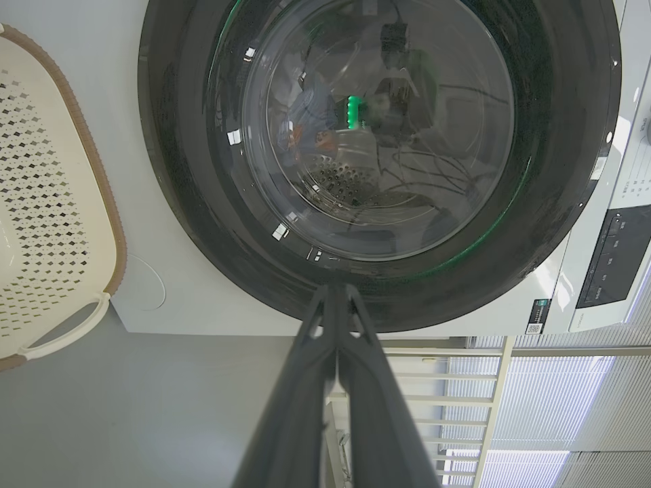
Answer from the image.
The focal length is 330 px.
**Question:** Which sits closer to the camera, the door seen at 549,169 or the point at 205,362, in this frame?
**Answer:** The door seen at 549,169

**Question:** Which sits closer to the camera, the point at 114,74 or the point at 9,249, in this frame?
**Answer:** The point at 114,74

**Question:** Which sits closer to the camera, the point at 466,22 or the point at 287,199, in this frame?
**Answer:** The point at 466,22

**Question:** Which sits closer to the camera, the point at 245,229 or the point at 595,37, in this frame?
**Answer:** The point at 595,37

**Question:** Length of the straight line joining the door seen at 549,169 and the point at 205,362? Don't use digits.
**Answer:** Thirty-one inches

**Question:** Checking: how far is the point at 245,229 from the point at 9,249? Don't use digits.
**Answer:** Eleven inches

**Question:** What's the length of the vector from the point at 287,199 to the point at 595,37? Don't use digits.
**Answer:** Thirteen inches

